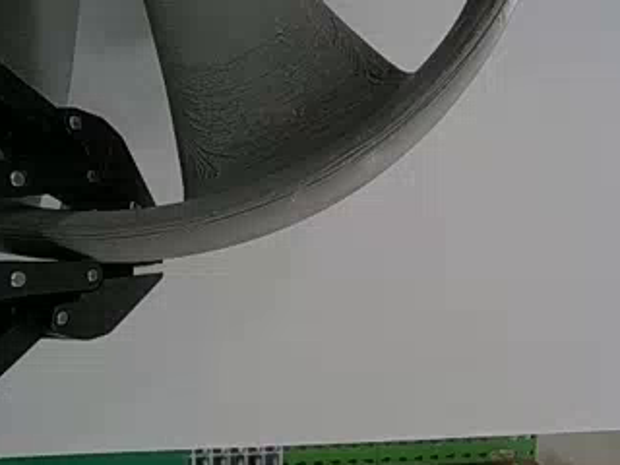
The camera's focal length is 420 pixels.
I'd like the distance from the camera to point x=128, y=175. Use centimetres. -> It's about 12.9 centimetres away.
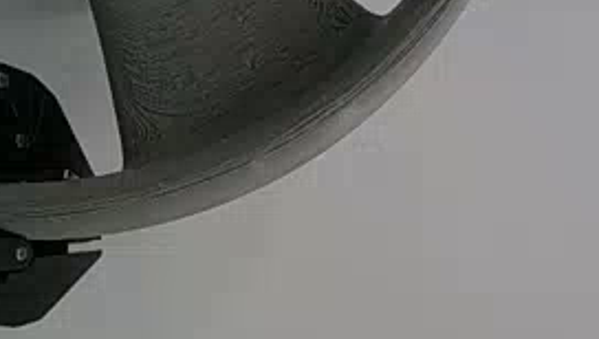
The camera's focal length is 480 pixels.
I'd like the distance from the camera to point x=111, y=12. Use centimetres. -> It's about 13.6 centimetres away.
